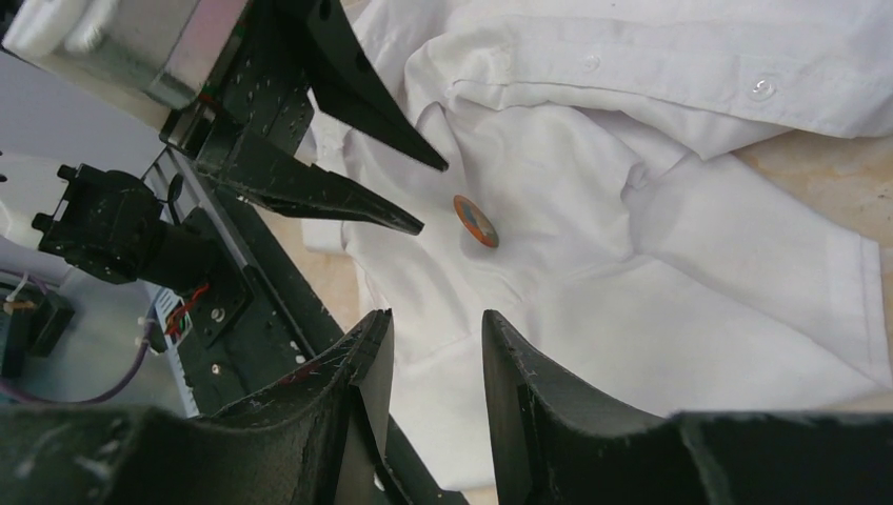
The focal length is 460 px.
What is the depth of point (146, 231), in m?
0.419
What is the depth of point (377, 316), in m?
0.134
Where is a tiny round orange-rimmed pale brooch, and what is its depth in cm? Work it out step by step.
Pixel: (475, 221)
Opposite edges: (453, 197), (497, 246)
Apparent size = √((497 − 453)² + (246 − 197)²) = 66 px
Actual size ≈ 4.3 cm
Depth = focal length × actual size / apparent size = 460 × 4.3 / 66 = 30.0 cm
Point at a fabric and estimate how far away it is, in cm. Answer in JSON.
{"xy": [671, 278], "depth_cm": 25.3}
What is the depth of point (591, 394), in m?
0.081
